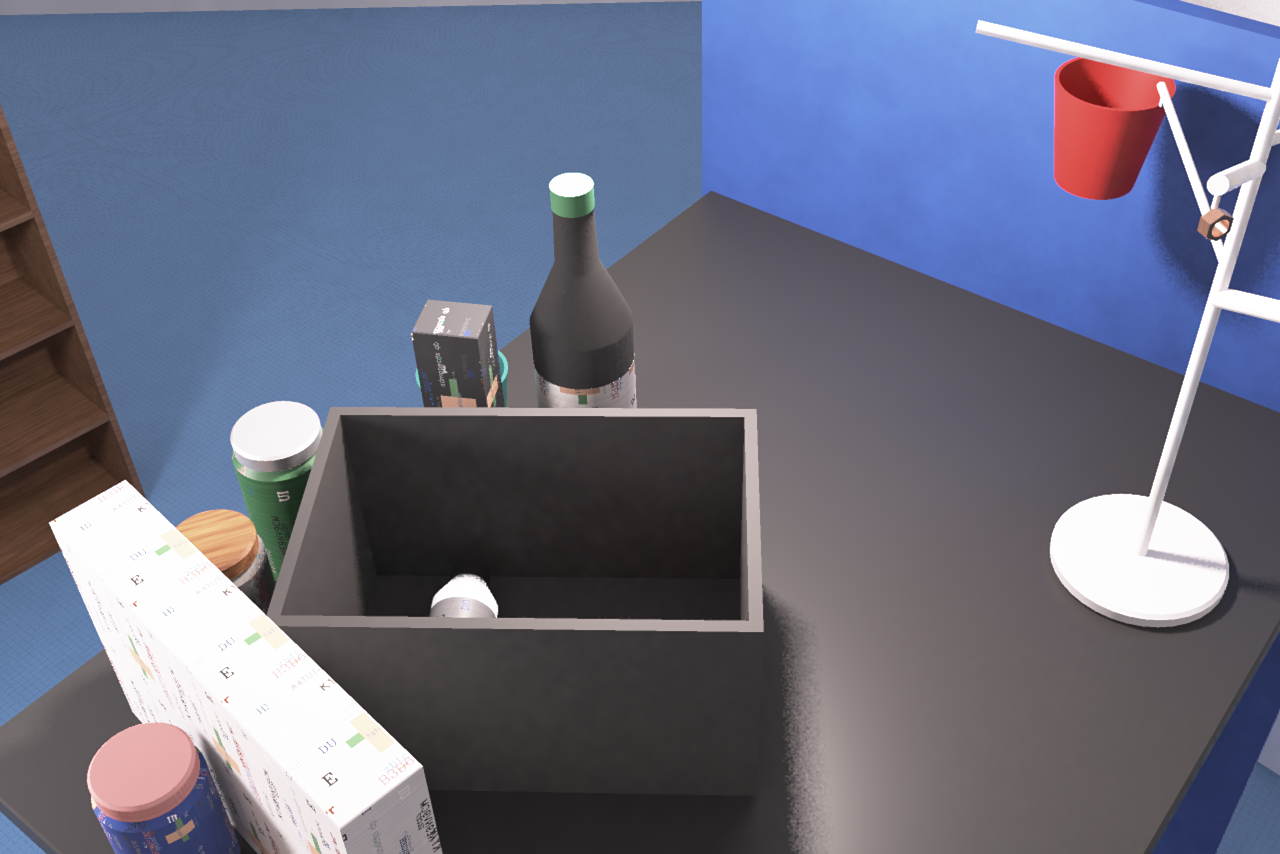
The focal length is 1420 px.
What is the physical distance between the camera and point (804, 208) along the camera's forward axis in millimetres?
1436

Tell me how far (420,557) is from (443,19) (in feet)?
9.239

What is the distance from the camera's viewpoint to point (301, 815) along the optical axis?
76.8 cm

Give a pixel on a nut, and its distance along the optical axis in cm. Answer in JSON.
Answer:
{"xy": [1215, 224], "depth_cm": 78.8}

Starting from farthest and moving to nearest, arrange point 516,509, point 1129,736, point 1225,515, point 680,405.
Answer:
point 680,405
point 1225,515
point 516,509
point 1129,736

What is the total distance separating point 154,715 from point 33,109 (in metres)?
2.803

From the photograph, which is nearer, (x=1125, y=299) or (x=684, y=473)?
(x=684, y=473)

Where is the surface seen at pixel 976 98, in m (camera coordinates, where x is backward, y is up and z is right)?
(-1.237, 0.287, 0.294)

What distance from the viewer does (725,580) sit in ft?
3.579

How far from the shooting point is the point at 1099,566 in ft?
3.529

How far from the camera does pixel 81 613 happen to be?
2.173m

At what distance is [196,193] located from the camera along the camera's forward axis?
3.055 m

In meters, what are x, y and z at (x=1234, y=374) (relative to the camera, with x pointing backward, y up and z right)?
(-1.227, 0.045, 0.515)

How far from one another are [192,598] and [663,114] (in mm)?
2566

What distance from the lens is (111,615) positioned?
88.8 centimetres

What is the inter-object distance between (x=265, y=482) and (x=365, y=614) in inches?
5.10

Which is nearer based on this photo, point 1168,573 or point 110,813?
point 110,813

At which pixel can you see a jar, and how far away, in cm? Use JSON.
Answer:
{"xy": [158, 794], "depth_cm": 82.5}

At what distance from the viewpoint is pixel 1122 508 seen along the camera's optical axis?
3.675 ft
